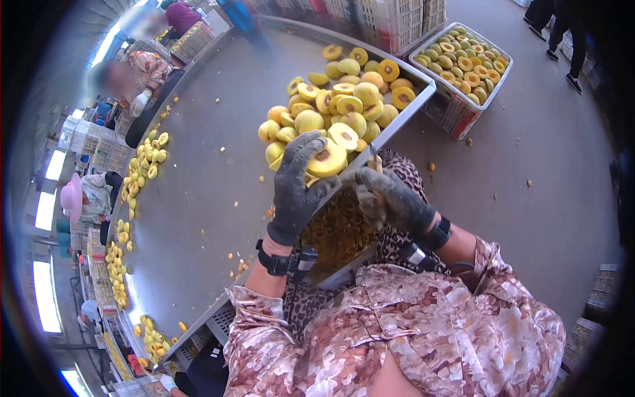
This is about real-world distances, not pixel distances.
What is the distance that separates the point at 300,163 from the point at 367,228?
1.608 feet

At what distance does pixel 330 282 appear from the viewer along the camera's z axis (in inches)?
22.81

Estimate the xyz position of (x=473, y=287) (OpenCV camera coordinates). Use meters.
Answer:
(0.265, 0.153, 0.262)

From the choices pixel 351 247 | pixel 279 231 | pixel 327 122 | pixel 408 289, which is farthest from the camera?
pixel 351 247

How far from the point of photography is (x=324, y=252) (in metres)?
0.729

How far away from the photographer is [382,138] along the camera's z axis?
41.7 centimetres

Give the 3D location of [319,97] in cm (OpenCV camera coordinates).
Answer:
(-0.7, -25.7, 46.2)

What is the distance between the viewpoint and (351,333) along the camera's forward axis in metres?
0.179

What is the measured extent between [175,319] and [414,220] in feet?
3.284

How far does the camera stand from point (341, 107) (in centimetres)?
42.8

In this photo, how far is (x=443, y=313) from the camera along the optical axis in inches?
6.56

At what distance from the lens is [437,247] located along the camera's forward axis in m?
0.293

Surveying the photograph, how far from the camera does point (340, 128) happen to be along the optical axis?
39.6 cm

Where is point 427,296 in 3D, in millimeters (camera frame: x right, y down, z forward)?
(130, 118, 207)

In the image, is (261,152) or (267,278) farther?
(261,152)

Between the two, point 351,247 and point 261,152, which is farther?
point 351,247

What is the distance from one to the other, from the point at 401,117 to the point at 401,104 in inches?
2.78

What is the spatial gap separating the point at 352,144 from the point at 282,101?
0.367 m

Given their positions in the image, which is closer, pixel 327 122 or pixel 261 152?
pixel 327 122

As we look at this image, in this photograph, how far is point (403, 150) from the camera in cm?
87.8

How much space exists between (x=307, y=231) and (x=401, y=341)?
638 mm

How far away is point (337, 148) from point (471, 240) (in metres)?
0.274

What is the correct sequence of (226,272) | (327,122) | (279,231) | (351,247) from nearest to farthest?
1. (279,231)
2. (327,122)
3. (226,272)
4. (351,247)
